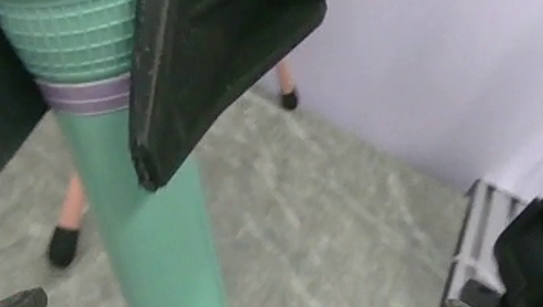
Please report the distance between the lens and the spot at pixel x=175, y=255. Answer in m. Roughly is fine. 0.19 meters, roughly.
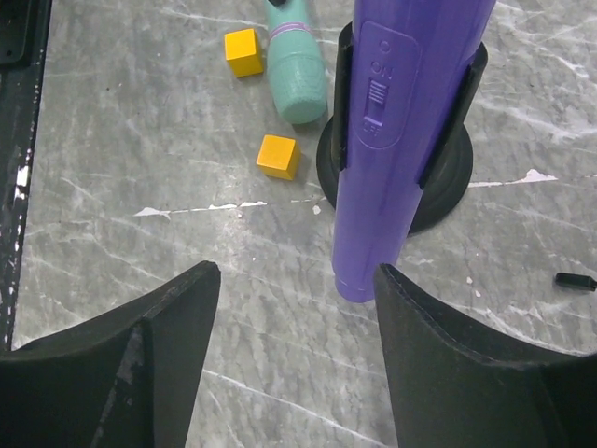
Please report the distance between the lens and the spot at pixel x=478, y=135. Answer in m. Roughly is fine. 0.30 meters, roughly.
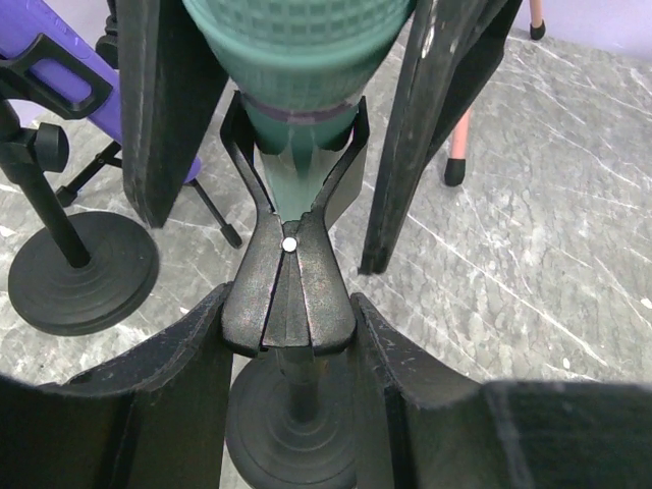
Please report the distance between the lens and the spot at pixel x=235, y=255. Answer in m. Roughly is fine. 0.38 meters, roughly.
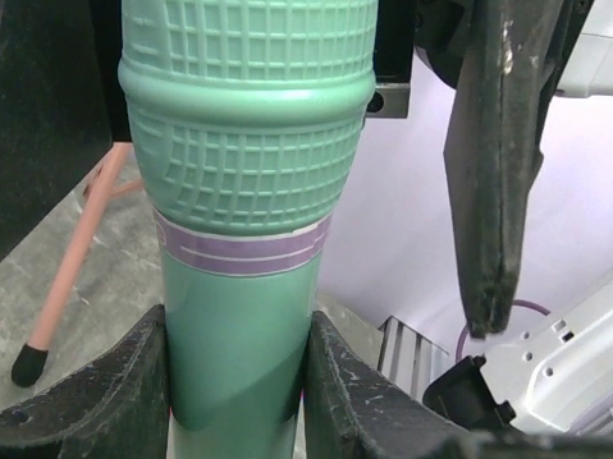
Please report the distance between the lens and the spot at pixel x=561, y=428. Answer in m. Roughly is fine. 0.38 meters, roughly.
